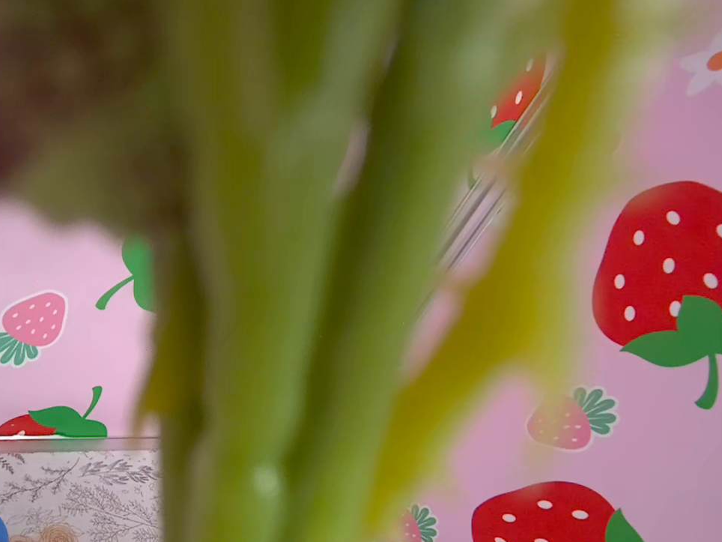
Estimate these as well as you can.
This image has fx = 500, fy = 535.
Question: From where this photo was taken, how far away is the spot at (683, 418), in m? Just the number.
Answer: 0.637

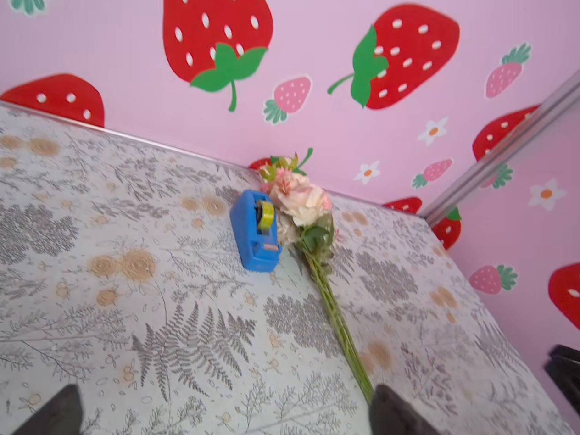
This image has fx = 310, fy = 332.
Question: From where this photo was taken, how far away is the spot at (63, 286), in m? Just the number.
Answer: 0.279

